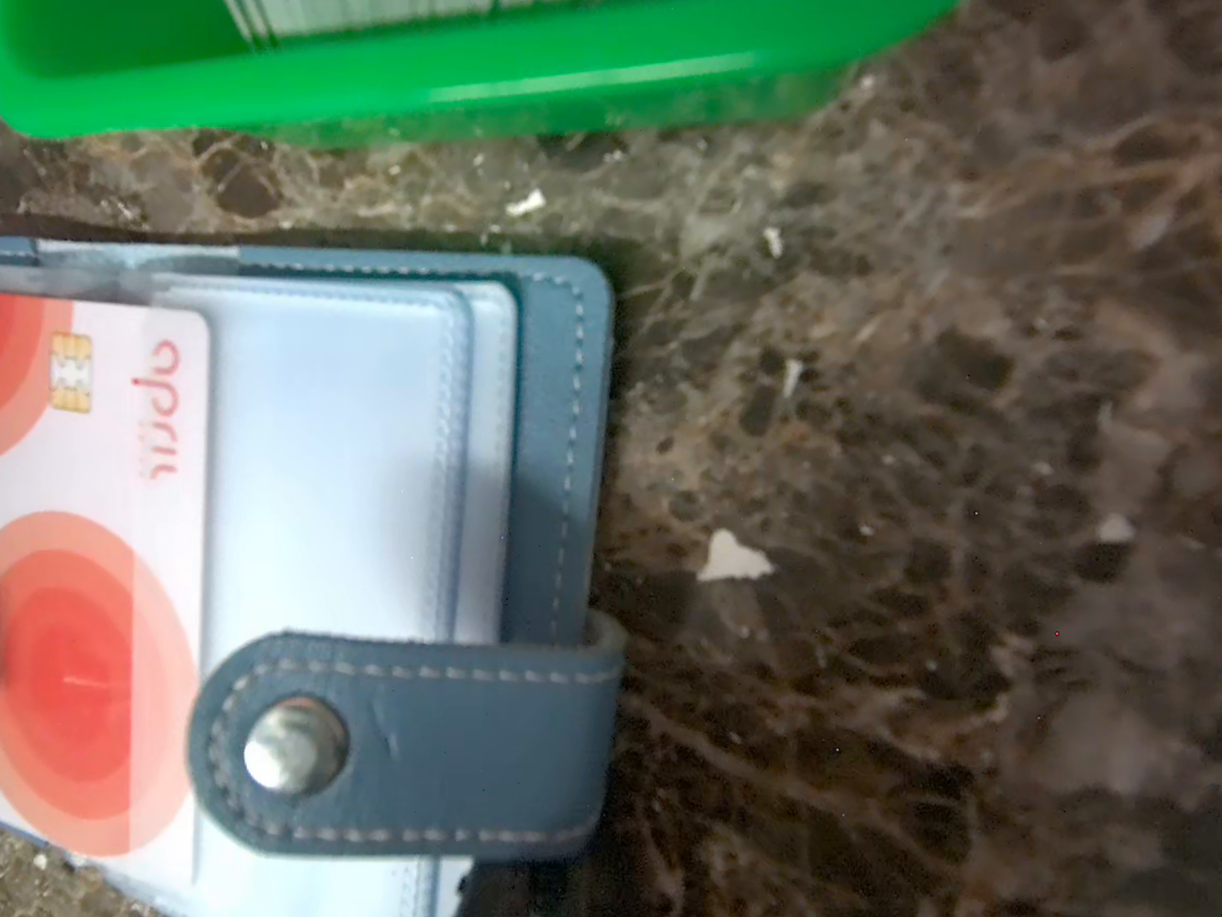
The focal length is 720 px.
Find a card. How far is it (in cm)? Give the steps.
Pixel: (76, 379)
Edge pixels: (65, 846), (83, 301)
Span in the image = √((83 - 65)² + (846 - 301)²) = 545 px
Actual span ≈ 8.4 cm
Distance = focal length × actual span / span in the image = 720 × 8.4 / 545 = 11.1 cm
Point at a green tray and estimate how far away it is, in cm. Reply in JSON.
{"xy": [105, 46], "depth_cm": 7.8}
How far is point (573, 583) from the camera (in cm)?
9.1
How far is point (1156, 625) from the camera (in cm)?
7.4
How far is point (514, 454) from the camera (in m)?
0.090
